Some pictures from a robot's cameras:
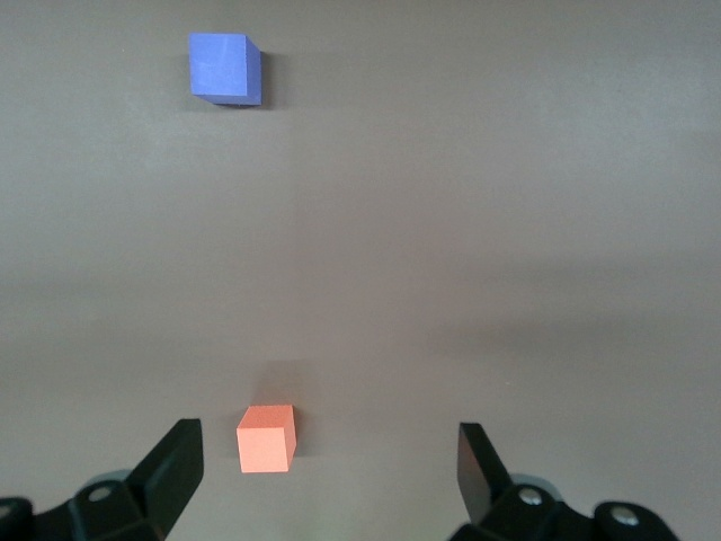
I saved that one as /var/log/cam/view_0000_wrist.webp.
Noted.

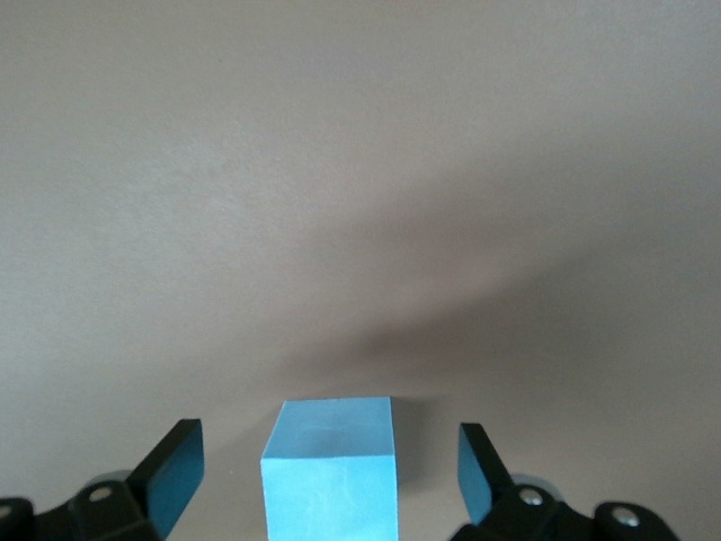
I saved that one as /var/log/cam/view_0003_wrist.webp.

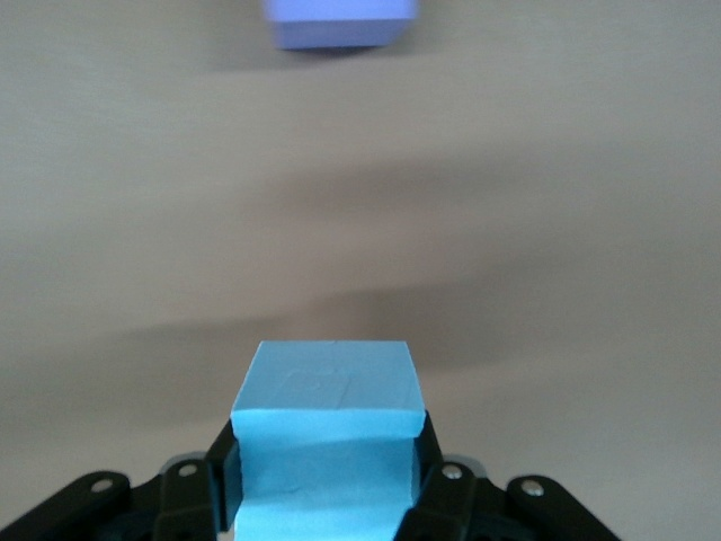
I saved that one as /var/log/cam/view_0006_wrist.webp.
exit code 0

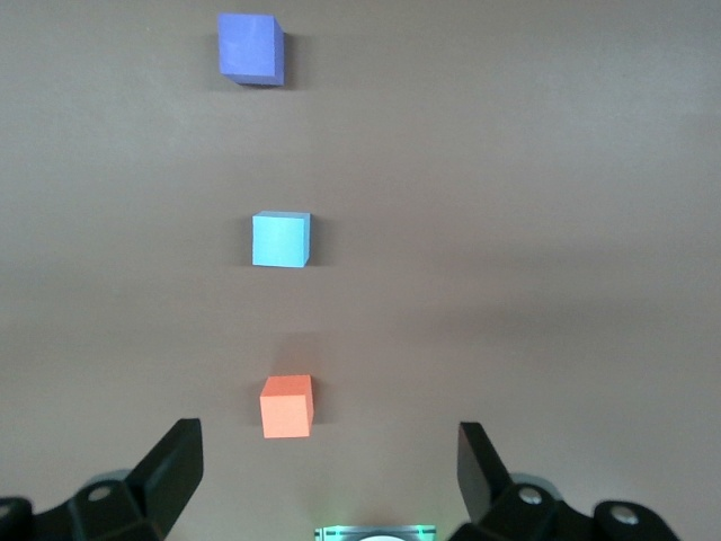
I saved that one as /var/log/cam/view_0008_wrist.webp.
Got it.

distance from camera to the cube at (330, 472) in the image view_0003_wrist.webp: 192 mm
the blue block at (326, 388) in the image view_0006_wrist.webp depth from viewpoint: 143 mm
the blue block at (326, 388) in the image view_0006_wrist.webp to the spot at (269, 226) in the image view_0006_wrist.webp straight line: 141 mm
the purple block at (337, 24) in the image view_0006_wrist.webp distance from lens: 188 mm
